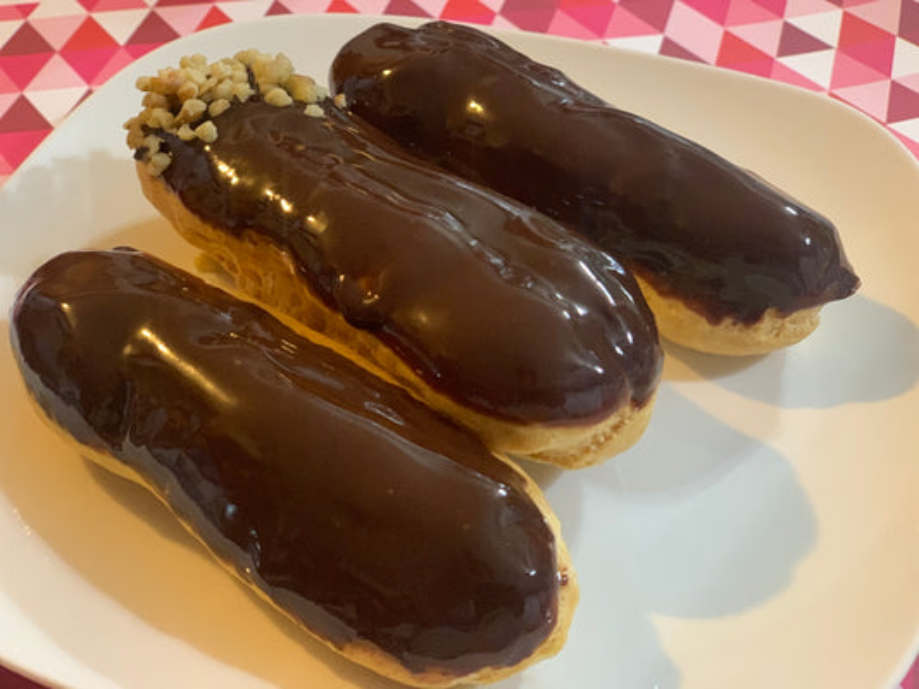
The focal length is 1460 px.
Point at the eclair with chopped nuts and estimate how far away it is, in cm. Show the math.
Pixel: (402, 259)
Opposite edges: (138, 83), (645, 414)
Apparent size = sqrt((645 - 138)^2 + (414 - 83)^2) = 605 px
Physical size: about 12.5 cm
Depth = focal length * physical size / apparent size = 1460 * 12.5 / 605 = 30.2 cm
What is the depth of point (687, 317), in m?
0.33
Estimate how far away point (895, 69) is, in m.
0.42
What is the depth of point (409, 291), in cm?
29.5
